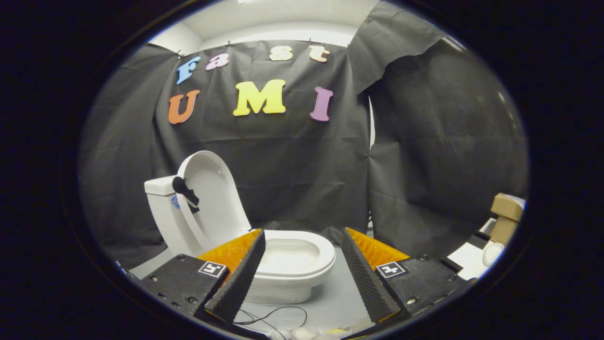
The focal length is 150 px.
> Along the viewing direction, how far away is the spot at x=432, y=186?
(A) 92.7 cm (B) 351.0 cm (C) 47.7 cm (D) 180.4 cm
C
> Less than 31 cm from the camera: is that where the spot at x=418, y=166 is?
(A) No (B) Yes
A
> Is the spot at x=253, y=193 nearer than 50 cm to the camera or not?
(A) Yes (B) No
B
